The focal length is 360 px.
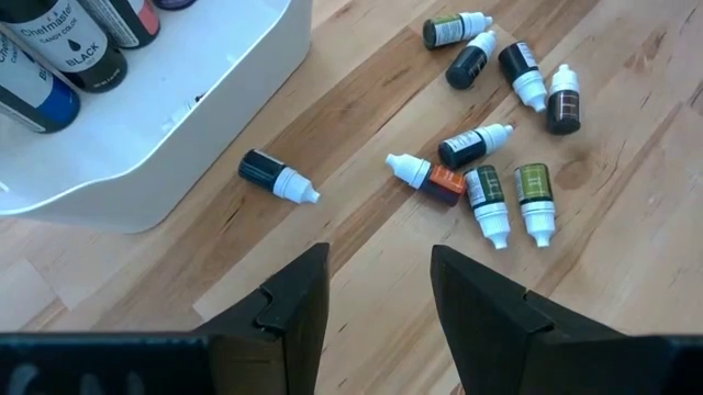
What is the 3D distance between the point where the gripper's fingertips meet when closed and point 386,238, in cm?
10.5

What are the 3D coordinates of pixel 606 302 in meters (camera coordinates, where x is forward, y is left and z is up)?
(0.209, -0.150, -0.060)

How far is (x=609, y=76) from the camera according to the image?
0.842ft

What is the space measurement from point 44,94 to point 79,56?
2.9 cm

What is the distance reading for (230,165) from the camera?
0.22 metres

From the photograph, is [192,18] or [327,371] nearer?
[327,371]

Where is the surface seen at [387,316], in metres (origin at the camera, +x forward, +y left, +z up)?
(0.201, -0.018, -0.066)

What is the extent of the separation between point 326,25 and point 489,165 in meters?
0.15

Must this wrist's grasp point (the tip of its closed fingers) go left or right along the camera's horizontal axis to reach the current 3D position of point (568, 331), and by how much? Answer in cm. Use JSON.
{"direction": "right", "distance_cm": 2.6}

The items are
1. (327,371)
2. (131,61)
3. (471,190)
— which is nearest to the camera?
(327,371)

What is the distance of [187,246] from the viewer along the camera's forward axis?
20.6 centimetres

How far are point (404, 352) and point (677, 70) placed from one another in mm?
286

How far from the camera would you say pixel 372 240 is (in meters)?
0.21

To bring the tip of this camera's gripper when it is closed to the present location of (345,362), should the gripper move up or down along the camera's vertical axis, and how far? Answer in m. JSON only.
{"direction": "down", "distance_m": 0.069}

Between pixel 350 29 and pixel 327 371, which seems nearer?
pixel 327 371

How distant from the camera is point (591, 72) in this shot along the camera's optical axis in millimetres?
257

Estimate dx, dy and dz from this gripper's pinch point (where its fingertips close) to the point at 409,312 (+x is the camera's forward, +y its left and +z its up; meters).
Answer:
(0.092, -0.021, -0.044)

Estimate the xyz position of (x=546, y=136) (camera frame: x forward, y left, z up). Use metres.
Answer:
(0.240, -0.130, 0.044)

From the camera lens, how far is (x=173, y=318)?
19.4cm

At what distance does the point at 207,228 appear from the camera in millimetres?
210

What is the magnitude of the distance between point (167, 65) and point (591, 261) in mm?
299

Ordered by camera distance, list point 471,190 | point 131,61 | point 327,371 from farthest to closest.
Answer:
point 131,61
point 471,190
point 327,371

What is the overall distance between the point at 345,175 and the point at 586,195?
156 millimetres

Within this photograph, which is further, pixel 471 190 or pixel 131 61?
pixel 131 61

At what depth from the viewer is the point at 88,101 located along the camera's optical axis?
0.736ft

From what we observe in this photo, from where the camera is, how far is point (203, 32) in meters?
0.24

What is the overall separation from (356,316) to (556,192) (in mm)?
150
